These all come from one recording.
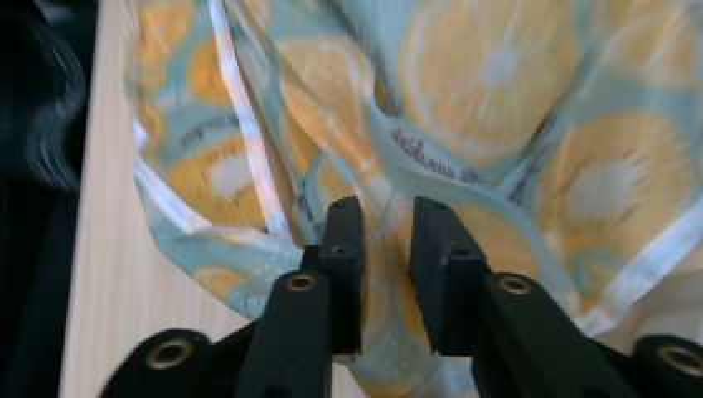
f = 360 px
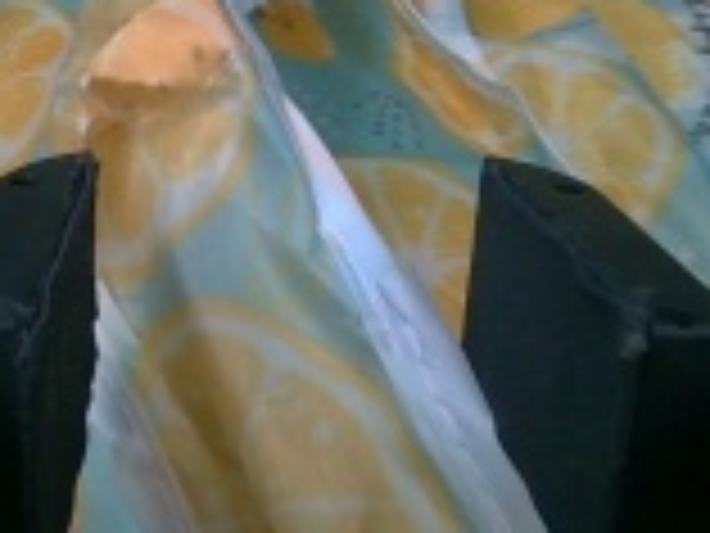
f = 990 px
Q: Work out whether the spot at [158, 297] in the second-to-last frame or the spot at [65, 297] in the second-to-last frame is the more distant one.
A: The spot at [65, 297] in the second-to-last frame.
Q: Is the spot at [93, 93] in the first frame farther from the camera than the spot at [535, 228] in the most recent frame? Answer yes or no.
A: Yes.
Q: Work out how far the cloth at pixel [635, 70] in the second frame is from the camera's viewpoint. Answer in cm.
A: 21.9 centimeters.
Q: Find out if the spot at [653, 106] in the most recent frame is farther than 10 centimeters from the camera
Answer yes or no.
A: Yes.
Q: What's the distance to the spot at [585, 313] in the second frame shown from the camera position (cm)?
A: 8.1 centimeters.
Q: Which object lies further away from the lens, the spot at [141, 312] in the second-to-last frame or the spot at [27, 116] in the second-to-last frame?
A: The spot at [27, 116] in the second-to-last frame.
